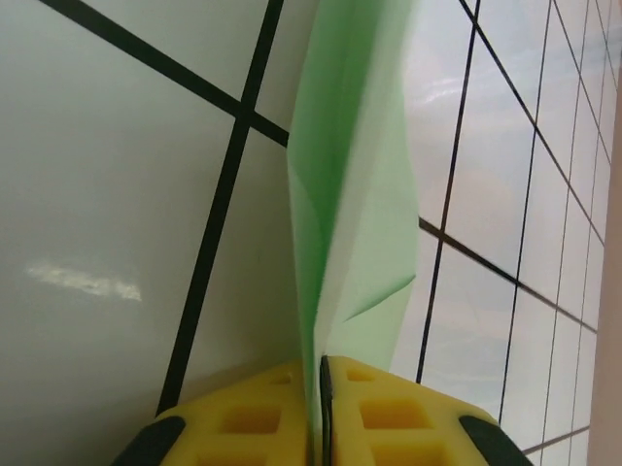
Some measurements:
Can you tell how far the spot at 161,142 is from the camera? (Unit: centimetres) 7.3cm
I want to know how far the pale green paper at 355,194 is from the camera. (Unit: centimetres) 11.5cm
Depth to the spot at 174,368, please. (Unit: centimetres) 7.6cm
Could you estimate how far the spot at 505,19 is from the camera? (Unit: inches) 7.8in
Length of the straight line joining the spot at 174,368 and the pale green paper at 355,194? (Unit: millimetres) 68mm
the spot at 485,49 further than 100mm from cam yep
